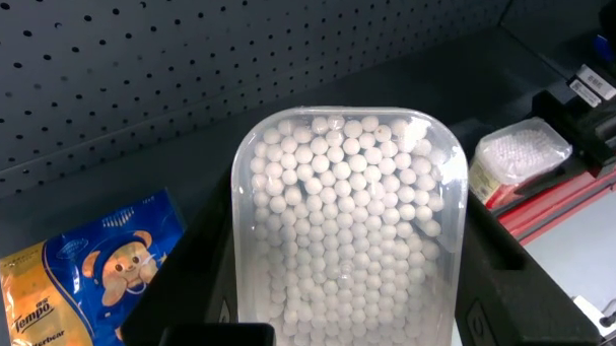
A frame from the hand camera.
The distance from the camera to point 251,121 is 48.2 centimeters.
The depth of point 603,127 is 34.6 centimeters.
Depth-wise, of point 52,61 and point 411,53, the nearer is point 52,61.
